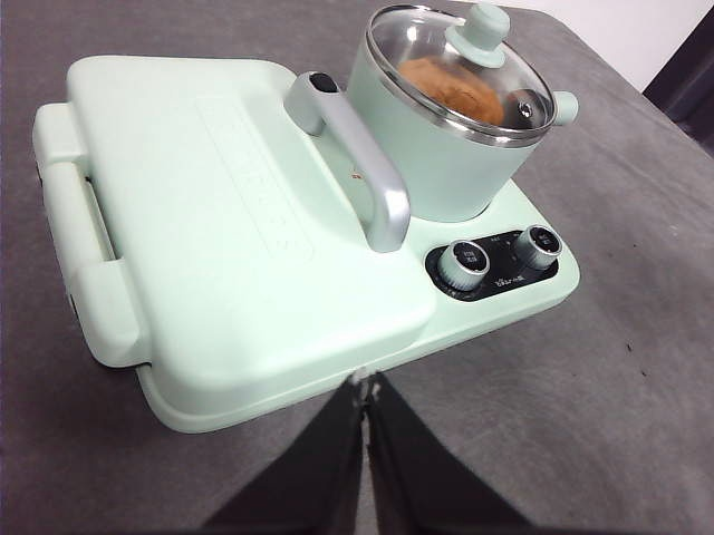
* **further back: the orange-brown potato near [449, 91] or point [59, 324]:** the orange-brown potato near [449, 91]
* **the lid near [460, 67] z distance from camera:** 37 cm
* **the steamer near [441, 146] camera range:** 35 cm
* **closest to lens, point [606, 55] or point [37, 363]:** point [37, 363]
